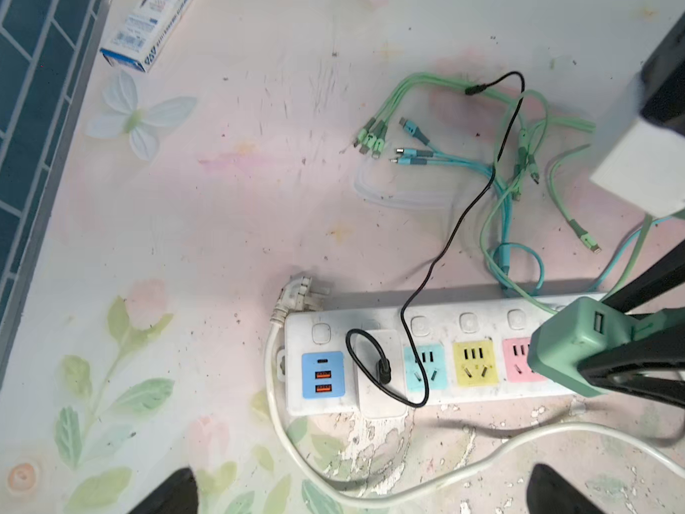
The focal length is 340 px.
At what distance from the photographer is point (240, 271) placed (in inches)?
13.08

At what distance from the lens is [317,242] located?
1.113ft

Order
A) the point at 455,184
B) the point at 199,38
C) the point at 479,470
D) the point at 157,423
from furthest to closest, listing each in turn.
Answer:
1. the point at 199,38
2. the point at 455,184
3. the point at 157,423
4. the point at 479,470

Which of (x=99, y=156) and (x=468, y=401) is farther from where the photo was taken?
(x=99, y=156)

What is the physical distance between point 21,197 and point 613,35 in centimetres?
70.9

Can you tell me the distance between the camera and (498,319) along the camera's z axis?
0.279m

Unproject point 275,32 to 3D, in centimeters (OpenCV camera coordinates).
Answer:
(-7.8, -24.5, 42.5)

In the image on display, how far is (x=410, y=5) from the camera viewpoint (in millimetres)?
435

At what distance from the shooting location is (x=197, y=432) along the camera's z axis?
0.287 m

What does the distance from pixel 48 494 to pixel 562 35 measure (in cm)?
68.6

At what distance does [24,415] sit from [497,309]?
0.421 metres

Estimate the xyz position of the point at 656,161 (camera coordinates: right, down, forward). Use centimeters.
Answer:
(8.7, -2.4, 9.1)

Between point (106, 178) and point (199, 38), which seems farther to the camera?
point (199, 38)

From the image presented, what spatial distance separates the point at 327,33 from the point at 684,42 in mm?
404

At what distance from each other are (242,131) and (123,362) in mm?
245

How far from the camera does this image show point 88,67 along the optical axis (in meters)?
0.420

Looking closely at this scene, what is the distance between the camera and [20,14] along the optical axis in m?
0.399

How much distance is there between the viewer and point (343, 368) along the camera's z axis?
0.271m

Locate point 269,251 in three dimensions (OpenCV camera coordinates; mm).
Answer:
(-72, -3, 338)

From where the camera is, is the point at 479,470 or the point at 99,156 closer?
the point at 479,470

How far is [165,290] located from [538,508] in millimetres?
334

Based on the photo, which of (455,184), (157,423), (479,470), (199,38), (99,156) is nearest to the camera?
(479,470)

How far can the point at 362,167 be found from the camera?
365 mm
